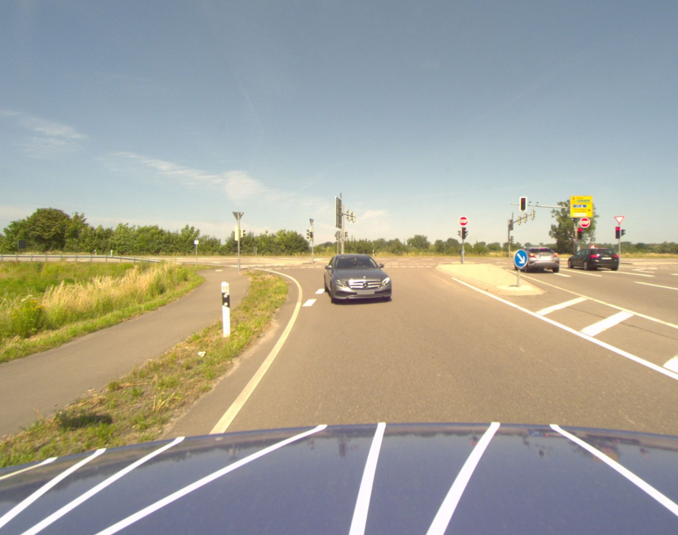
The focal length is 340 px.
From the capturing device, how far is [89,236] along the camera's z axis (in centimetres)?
7127

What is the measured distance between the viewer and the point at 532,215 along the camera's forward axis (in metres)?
40.9

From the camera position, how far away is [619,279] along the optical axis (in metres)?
14.0

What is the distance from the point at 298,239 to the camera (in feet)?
197

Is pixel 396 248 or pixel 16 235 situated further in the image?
pixel 16 235

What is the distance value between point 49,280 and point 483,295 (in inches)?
1537

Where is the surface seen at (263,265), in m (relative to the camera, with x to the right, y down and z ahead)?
(-6.72, -0.20, 32.35)

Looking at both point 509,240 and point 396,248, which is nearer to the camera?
point 509,240

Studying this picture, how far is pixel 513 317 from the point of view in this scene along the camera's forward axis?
7.50 meters

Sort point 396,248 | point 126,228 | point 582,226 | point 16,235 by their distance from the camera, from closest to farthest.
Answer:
1. point 582,226
2. point 396,248
3. point 126,228
4. point 16,235

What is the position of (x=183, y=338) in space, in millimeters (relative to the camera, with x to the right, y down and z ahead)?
(-3413, 1589, 8173)

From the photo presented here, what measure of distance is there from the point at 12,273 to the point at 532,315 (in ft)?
160

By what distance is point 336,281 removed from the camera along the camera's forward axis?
9904mm

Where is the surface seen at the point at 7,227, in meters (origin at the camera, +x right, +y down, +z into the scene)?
(-63.33, -7.96, 74.31)

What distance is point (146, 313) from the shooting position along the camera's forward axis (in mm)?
11475

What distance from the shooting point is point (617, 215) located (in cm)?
2761

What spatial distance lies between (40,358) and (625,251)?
67956mm

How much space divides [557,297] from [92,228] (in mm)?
80985

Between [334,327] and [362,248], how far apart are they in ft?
163

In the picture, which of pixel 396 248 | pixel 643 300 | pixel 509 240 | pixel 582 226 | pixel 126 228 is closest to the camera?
pixel 643 300

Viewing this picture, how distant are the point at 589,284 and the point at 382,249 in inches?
1749

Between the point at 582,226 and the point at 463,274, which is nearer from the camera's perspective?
the point at 463,274

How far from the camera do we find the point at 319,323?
8246mm
